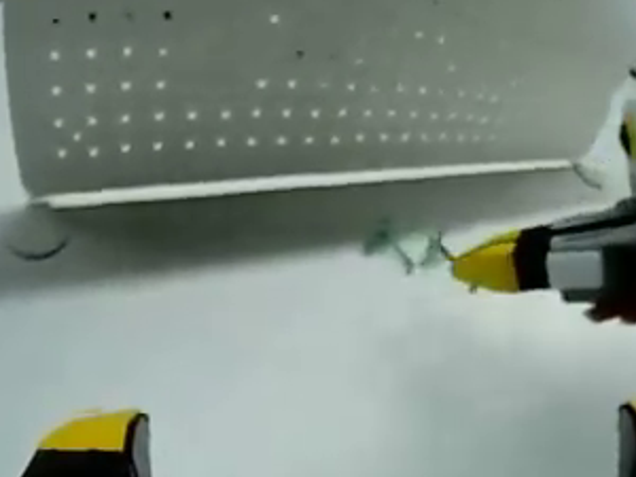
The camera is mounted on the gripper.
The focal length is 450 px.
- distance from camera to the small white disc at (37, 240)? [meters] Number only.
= 0.297
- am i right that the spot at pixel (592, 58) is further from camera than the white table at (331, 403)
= Yes
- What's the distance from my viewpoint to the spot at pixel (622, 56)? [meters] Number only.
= 0.468
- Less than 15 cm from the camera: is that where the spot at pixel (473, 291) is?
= No
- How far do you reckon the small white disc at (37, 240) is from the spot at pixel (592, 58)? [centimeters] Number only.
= 61.4
